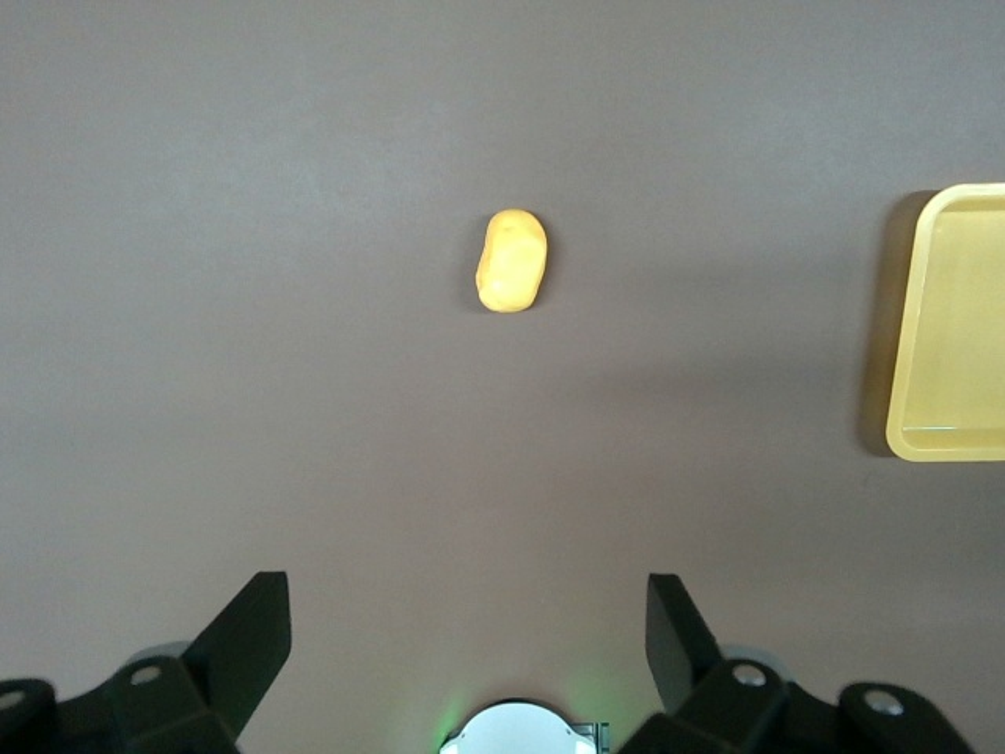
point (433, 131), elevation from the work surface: 0.0 cm
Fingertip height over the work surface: 44.5 cm
